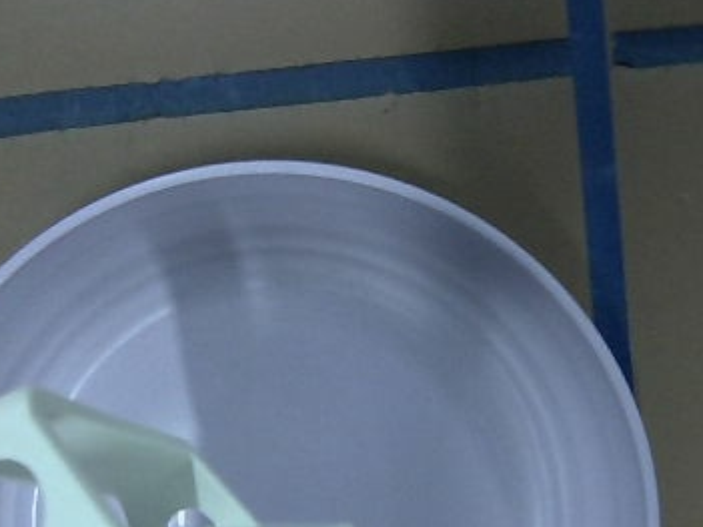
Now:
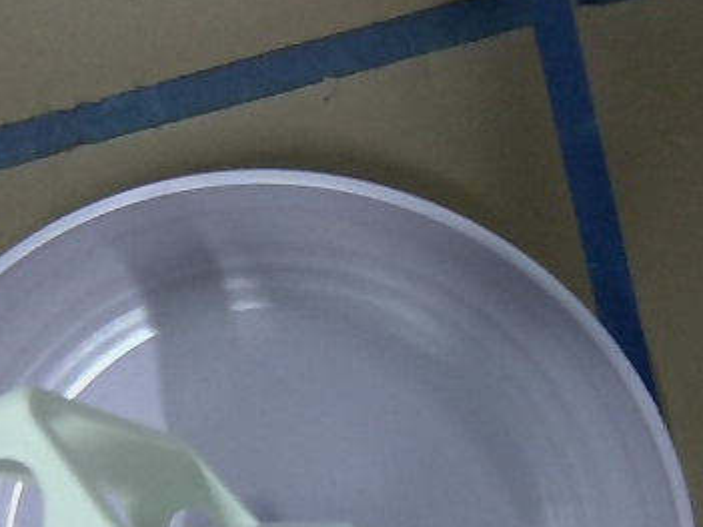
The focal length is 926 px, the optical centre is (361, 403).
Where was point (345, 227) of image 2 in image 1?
[393, 226]
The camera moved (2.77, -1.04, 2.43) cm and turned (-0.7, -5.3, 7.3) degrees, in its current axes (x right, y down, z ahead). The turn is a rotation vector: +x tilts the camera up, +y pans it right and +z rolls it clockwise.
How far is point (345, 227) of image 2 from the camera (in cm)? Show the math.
In image 1: (393, 226)
Lens distortion: small
With the camera's turn undone = (393, 226) rotated by (0.7, 5.3, -7.3) degrees = (455, 205)
Shift in x = 455 - 345 = 110 px
Pixels from centre = 455 - 361 = 94 px
Depth = (focal length * move right - pixels from centre * move ahead) / shift = (926 * 2.77 - 94 * 2.43) / 110 = (2565.02 - 228.42) / 110 = 2336.6 / 110 = 21.2 cm
